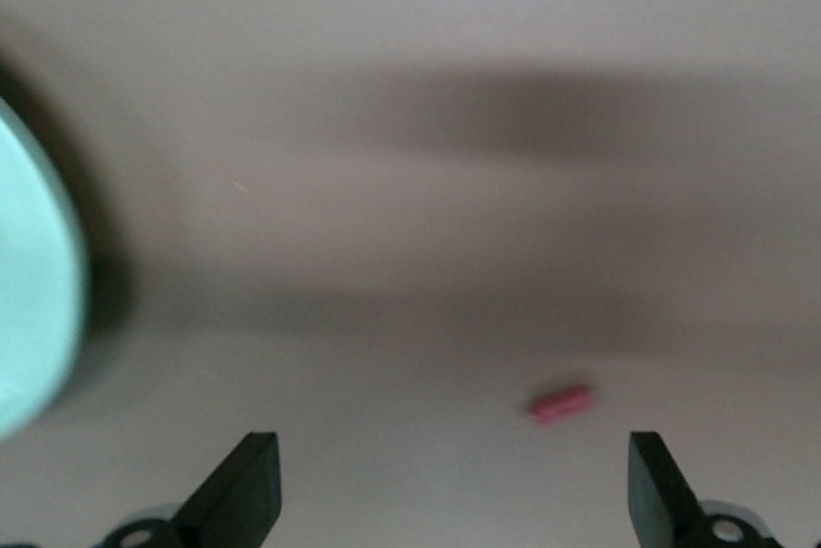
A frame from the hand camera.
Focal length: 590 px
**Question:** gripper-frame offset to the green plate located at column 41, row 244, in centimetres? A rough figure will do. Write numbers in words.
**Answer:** Left: seventeen centimetres / up: five centimetres / forward: seven centimetres

